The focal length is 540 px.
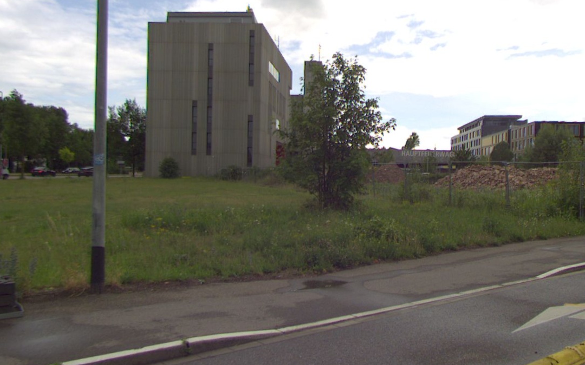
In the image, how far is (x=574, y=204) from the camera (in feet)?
50.7

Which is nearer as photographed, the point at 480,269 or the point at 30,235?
the point at 480,269

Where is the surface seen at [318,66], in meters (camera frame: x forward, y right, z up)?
(18.13, 0.89, 3.78)

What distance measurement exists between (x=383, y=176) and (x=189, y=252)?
139 ft

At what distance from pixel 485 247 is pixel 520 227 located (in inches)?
99.0

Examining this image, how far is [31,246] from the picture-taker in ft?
31.7

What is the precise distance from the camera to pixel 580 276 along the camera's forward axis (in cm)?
815

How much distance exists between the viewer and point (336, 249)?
9.06 m

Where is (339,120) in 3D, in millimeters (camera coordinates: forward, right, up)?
(18241, 1640, 2043)

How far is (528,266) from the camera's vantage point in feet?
29.3

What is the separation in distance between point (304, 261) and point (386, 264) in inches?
58.5

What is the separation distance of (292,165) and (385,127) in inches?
151

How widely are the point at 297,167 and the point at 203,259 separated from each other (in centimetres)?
1033

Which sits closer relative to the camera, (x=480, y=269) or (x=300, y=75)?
(x=480, y=269)

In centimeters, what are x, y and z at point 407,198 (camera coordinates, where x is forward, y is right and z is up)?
(2464, 539, -73)

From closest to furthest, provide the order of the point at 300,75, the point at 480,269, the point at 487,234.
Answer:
1. the point at 480,269
2. the point at 487,234
3. the point at 300,75

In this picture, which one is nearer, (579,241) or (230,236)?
(230,236)

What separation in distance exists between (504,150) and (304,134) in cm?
6712

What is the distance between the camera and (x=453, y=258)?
9668 mm

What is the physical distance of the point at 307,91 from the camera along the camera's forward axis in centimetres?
1828

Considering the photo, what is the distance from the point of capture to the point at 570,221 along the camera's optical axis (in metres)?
14.4

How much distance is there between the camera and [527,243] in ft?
37.8

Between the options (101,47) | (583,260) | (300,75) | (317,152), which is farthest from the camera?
(300,75)
